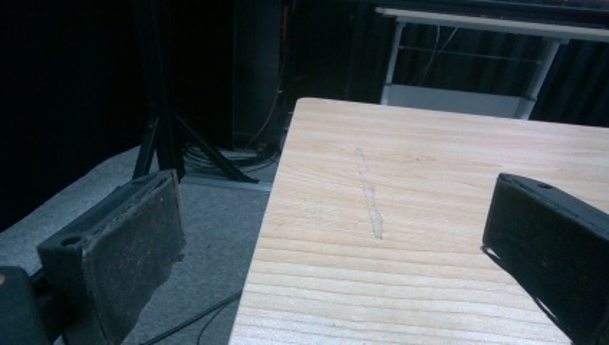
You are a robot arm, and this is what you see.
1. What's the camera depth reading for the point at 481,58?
The point at 481,58 appears at a camera distance of 4.6 ft.
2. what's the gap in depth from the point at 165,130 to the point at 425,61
Compared with the point at 165,130, the point at 425,61 is farther from the lens by 1.2 ft.
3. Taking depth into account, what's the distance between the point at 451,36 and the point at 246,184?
The point at 246,184 lies at a distance from the point at 451,36 of about 3.7 ft.
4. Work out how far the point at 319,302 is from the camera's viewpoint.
The camera depth at the point at 319,302 is 0.6 ft.
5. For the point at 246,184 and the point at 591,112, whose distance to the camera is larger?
Comparing the point at 591,112 and the point at 246,184, the more distant object is the point at 591,112.
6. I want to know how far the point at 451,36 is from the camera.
From where the picture was taken, the point at 451,36 is about 4.5 ft away.
